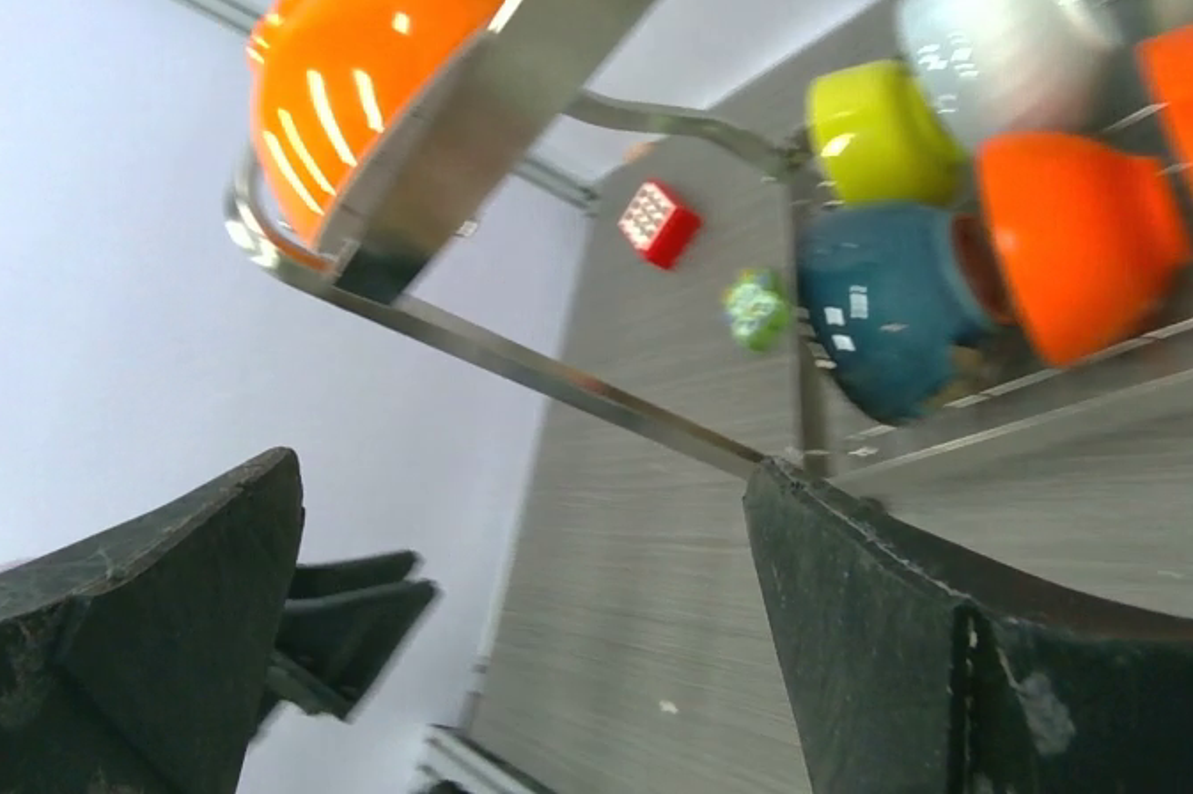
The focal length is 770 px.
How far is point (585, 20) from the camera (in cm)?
19.2
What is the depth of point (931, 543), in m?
0.098
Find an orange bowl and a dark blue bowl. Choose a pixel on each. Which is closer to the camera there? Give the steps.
Orange bowl: at (1092, 249), depth: about 30.2 cm
Dark blue bowl: at (888, 302), depth: about 35.2 cm
Depths: 30.2 < 35.2
Answer: orange bowl
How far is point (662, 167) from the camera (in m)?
0.882
